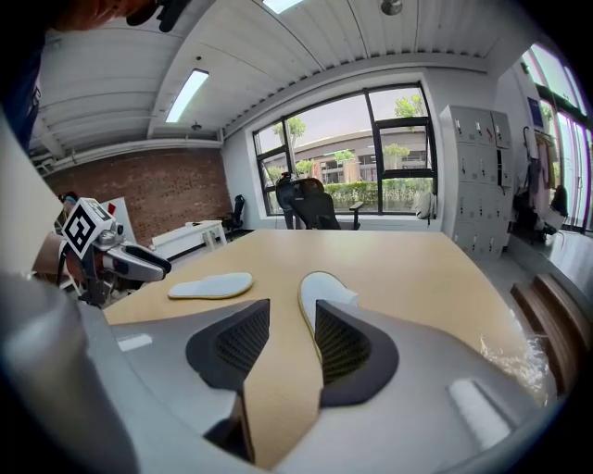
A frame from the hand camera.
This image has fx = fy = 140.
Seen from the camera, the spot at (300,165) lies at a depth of 2.67 m.
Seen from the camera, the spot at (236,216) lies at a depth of 3.18 m.
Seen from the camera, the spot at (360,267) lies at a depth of 0.35 m.
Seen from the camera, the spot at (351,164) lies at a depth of 2.21 m.
